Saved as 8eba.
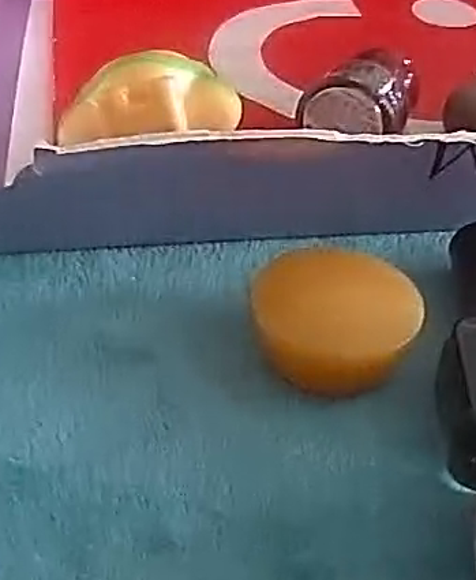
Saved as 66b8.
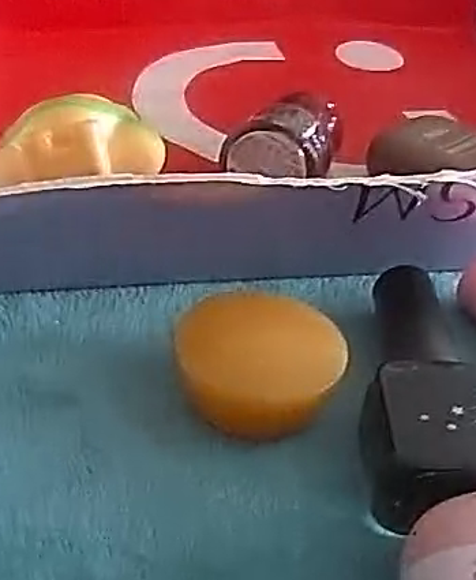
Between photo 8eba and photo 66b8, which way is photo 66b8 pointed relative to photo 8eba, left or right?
right
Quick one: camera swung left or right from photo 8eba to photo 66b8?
right
